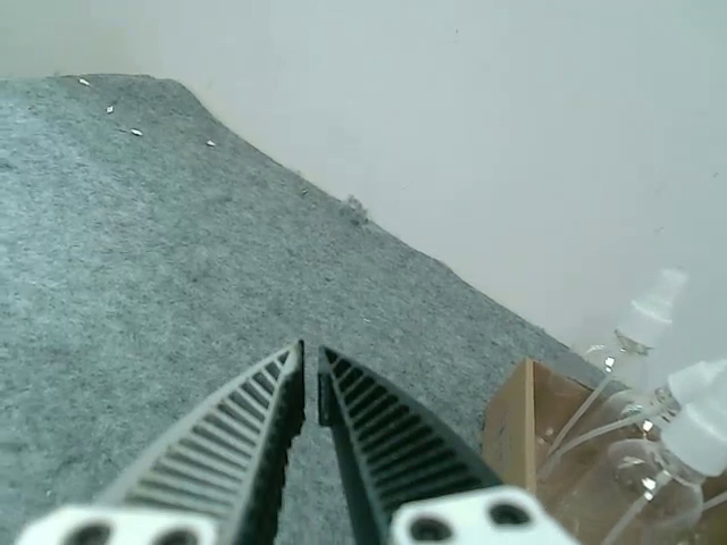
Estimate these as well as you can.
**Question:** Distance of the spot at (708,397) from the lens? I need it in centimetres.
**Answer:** 19 centimetres, roughly.

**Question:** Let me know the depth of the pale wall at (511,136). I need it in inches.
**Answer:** Maybe 17 inches.

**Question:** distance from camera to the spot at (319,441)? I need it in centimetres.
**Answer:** Close to 25 centimetres.

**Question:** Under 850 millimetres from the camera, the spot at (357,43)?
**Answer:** Yes

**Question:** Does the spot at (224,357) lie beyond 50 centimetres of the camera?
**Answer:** No

